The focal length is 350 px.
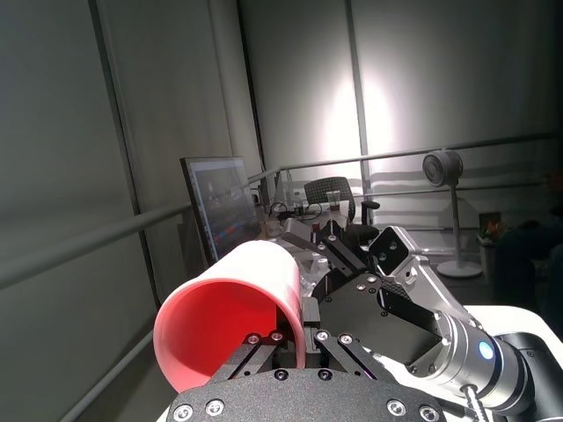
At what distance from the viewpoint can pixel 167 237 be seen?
1.568 metres

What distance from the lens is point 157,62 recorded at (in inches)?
66.01

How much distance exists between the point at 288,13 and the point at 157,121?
6.960ft

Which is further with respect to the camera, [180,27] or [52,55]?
[180,27]

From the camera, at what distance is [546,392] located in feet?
0.930

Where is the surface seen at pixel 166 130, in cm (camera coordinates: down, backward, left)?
(-39.5, -169.9, 55.2)

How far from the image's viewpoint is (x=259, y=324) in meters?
0.216

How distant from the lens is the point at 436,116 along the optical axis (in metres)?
2.940

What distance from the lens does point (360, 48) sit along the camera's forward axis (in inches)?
117.69

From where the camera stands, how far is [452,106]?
9.460 ft

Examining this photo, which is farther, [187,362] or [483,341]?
[483,341]

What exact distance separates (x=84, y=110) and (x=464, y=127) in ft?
9.371

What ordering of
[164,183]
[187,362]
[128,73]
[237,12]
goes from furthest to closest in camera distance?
1. [237,12]
2. [164,183]
3. [128,73]
4. [187,362]

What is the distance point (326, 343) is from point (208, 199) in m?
1.011

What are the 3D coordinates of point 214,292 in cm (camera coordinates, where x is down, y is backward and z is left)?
(4.9, -20.6, 3.8)

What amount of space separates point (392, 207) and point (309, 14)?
6.253 ft

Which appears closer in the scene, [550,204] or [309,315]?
[309,315]

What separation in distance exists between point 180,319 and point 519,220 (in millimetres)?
3458

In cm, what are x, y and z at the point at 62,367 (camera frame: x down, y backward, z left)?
(43.2, -93.6, 59.4)

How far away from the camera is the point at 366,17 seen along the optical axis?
9.578 feet

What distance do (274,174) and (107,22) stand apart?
211.8cm

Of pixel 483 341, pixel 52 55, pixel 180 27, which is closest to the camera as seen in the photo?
pixel 483 341

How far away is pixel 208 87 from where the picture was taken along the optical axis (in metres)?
2.335
